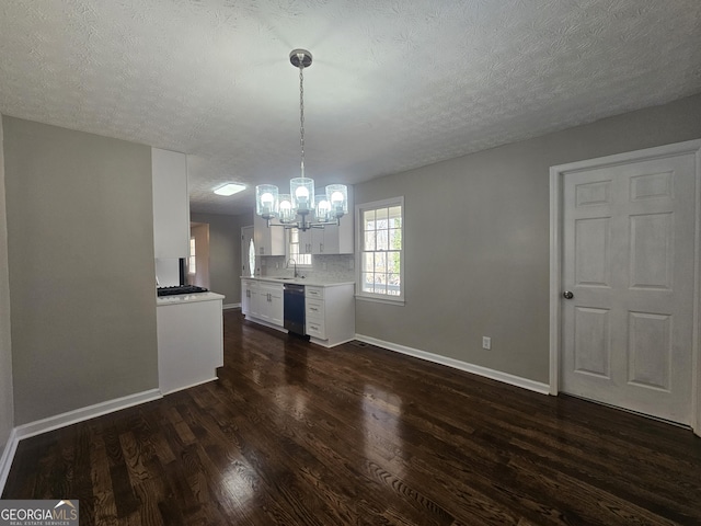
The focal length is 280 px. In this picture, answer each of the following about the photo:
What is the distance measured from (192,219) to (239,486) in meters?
6.72

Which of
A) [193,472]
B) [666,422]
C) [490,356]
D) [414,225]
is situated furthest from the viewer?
[414,225]

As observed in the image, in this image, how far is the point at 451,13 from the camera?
134cm

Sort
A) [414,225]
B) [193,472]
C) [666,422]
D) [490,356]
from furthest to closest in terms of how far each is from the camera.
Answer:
1. [414,225]
2. [490,356]
3. [666,422]
4. [193,472]

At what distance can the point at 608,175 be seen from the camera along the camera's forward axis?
2525 millimetres

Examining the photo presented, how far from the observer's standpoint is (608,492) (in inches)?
64.8

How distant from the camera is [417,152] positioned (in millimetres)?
3244

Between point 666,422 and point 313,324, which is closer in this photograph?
point 666,422

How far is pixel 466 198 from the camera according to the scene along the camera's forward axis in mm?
3369

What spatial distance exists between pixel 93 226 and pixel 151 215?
0.46 m

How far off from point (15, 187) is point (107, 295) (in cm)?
105

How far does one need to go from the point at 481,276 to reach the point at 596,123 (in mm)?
1724

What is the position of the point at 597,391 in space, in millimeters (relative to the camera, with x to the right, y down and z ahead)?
(2276, 1186, 2613)

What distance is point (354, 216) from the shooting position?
4.67 metres

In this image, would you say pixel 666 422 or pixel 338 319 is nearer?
pixel 666 422

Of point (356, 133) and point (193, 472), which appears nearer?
point (193, 472)

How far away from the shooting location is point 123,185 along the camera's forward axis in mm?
2723

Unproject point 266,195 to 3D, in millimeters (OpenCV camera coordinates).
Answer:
(-620, -498, 2098)

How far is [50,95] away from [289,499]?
3.06m

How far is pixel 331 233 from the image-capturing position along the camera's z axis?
4668 mm

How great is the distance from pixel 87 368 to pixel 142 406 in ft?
1.91

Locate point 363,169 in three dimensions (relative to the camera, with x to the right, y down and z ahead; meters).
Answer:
(0.17, -1.27, 3.83)

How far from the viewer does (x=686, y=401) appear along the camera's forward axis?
223cm
